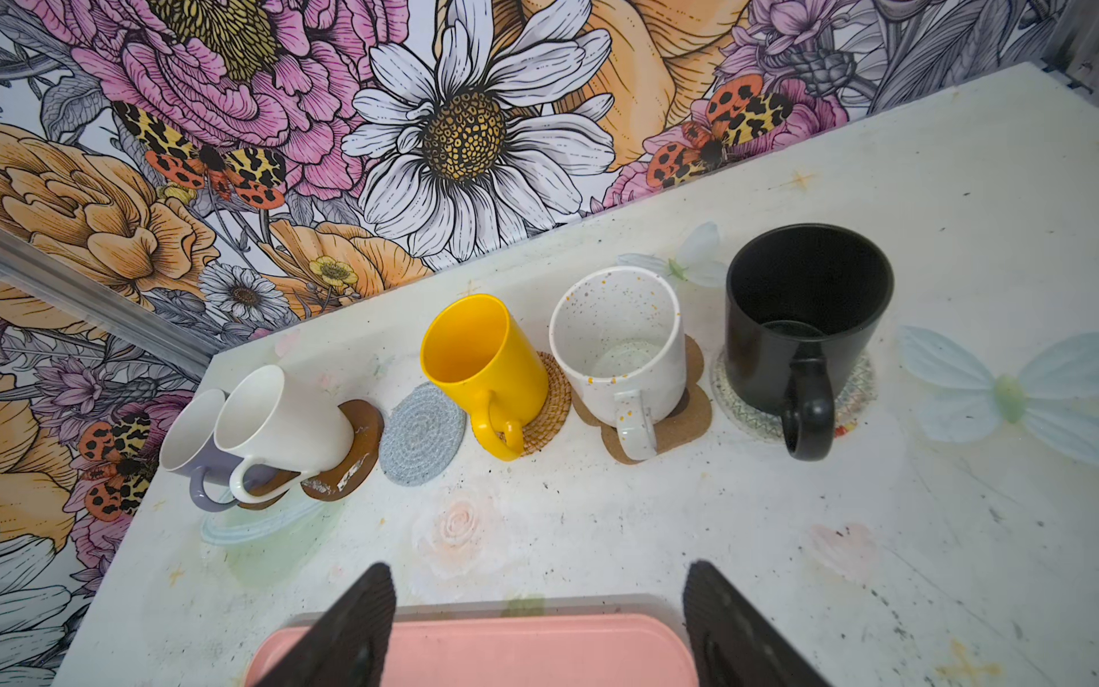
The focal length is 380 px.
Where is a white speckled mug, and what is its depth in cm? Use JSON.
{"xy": [616, 323], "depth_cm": 32.8}
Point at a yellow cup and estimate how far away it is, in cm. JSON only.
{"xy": [467, 356], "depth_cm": 35.4}
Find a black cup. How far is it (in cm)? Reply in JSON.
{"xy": [810, 277], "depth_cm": 25.8}
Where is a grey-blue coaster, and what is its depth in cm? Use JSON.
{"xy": [425, 427], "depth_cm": 40.7}
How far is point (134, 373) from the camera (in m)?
0.63
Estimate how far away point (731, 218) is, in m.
0.39
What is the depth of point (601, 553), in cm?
28.9
